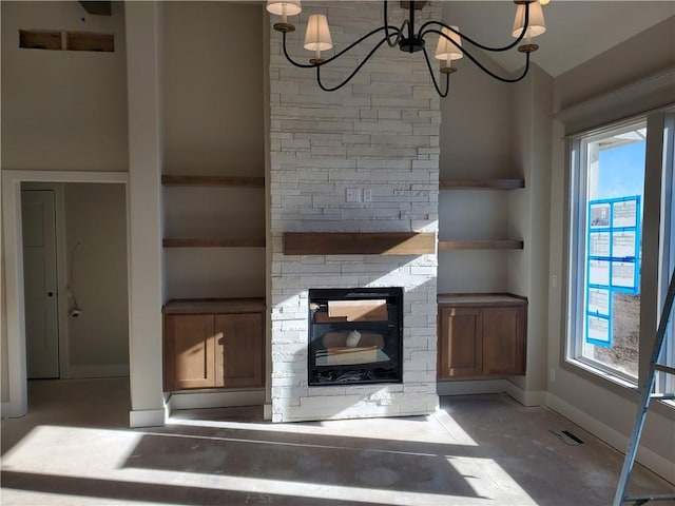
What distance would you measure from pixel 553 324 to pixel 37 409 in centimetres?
454

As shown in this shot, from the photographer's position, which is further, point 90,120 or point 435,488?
point 90,120

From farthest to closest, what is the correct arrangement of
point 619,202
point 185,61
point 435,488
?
point 185,61, point 619,202, point 435,488

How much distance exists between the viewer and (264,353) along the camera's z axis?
13.4 ft

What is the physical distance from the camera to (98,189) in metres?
5.04

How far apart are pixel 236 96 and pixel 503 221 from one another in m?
2.73

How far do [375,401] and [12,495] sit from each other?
2534 mm

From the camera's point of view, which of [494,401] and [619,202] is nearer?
[619,202]

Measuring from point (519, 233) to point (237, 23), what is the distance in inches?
123

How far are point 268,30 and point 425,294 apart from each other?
248 cm

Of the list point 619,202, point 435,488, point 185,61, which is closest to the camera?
point 435,488

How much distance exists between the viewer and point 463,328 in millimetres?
4254

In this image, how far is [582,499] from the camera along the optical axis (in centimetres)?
279

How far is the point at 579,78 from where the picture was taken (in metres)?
3.83

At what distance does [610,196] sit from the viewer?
3.62 meters

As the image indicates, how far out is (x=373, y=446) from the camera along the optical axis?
11.5 feet

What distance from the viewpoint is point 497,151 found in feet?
15.1

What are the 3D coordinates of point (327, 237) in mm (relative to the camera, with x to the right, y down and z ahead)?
(-78, -119, 3777)

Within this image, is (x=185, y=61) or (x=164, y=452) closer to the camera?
(x=164, y=452)

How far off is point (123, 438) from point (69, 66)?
3.01 metres

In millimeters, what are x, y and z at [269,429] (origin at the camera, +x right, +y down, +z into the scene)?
(-533, 1383, 3801)

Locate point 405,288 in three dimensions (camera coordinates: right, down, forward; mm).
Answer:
(570, 296, 4066)

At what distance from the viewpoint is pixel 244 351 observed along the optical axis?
4.05 metres
